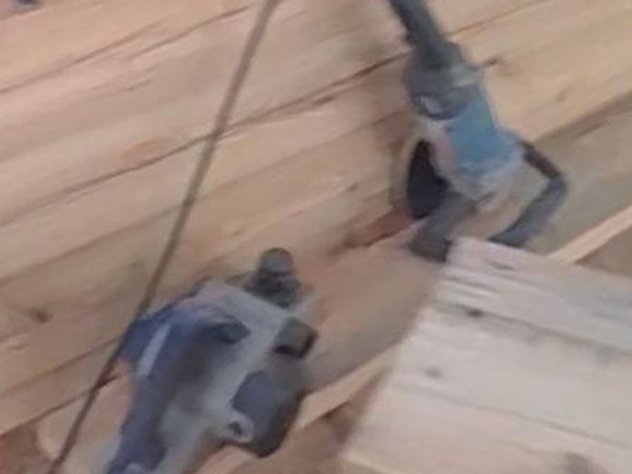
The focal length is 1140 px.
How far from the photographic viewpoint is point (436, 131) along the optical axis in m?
1.263

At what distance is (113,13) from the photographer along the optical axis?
1.022 m

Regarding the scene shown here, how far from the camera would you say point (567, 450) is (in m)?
0.740

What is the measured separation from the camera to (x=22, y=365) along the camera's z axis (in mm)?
1147

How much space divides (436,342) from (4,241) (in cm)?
46.8

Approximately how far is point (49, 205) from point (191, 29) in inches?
8.54

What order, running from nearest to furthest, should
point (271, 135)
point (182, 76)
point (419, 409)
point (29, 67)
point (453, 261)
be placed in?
point (419, 409) → point (453, 261) → point (29, 67) → point (182, 76) → point (271, 135)

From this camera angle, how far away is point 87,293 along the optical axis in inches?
45.66

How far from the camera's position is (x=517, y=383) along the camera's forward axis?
30.89 inches

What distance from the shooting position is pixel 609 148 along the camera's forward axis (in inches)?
60.23

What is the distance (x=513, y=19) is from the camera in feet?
4.637

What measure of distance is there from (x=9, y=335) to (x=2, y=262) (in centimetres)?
8.6

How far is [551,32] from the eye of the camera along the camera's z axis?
4.839 ft

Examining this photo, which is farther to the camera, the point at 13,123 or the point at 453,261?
the point at 13,123

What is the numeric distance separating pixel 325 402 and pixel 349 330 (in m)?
0.083

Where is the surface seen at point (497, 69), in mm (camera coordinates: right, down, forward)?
(224, -208, 1426)

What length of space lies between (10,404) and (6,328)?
9.8 cm

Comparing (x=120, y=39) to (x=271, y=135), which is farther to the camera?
(x=271, y=135)

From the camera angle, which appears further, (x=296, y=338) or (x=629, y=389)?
(x=296, y=338)

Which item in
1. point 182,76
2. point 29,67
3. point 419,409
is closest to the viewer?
point 419,409

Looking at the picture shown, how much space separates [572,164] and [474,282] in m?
0.678

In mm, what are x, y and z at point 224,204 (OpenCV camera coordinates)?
(-98, -35, 1218)

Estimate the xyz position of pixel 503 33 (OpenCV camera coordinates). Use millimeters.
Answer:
(228, -249, 1411)
